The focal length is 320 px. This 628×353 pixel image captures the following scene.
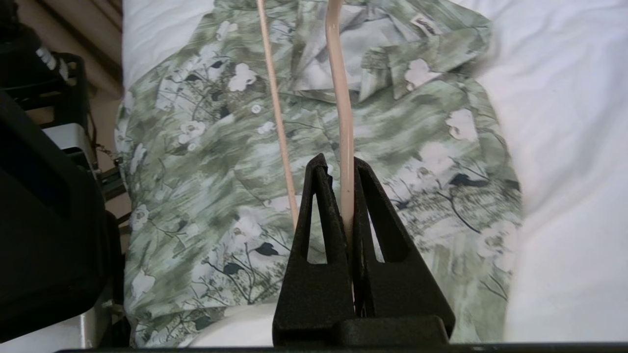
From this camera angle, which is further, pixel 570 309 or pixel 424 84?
pixel 424 84

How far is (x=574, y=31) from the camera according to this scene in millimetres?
352

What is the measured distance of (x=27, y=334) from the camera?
335 millimetres

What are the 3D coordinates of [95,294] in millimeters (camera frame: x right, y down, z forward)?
(-257, 137, 369)

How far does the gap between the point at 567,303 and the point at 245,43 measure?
19.85 inches

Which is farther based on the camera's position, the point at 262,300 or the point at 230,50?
the point at 230,50

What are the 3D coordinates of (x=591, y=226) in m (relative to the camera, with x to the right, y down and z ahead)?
(0.237, 0.041, 0.266)

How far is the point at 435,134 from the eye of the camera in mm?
335

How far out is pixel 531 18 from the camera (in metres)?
0.377

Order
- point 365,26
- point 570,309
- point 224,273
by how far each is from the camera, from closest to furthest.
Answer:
point 570,309
point 224,273
point 365,26

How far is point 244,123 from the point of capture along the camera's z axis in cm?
41.7

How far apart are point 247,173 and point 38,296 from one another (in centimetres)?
26.6

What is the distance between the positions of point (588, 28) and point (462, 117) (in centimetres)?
18.3

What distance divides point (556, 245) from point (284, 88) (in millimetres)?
348

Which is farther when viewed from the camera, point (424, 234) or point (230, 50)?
point (230, 50)

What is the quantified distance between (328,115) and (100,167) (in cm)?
39.3

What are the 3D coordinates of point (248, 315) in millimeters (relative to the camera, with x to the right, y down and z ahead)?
(-65, 137, 315)

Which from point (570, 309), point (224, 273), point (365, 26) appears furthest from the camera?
point (365, 26)

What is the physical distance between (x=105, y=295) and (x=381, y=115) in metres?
0.398

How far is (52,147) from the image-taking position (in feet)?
1.229

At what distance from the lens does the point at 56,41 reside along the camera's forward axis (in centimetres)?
121.4

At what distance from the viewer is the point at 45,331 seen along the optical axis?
338mm

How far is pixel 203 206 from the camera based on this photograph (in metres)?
0.379
